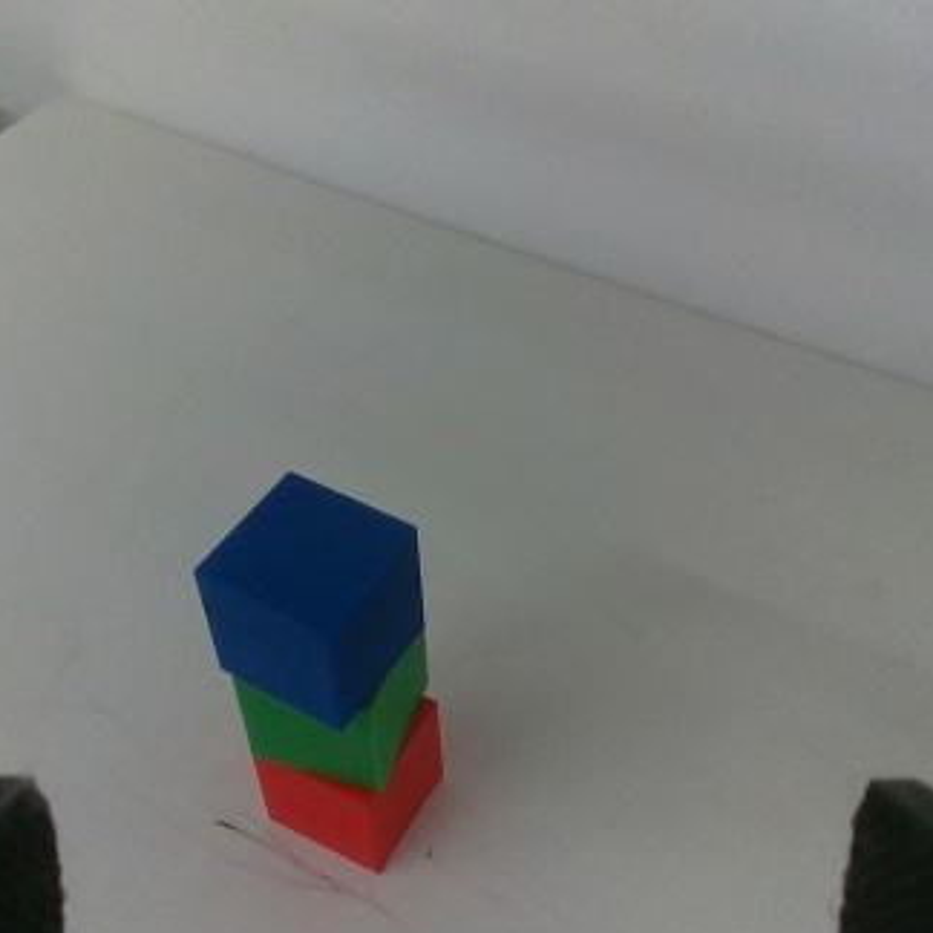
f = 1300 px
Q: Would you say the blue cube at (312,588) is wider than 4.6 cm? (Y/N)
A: Y
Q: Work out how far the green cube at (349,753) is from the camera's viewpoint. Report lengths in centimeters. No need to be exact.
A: approximately 43 cm
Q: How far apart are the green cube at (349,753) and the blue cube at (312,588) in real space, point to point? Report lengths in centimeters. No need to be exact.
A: approximately 8 cm
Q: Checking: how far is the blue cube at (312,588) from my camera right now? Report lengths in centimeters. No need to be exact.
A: approximately 37 cm
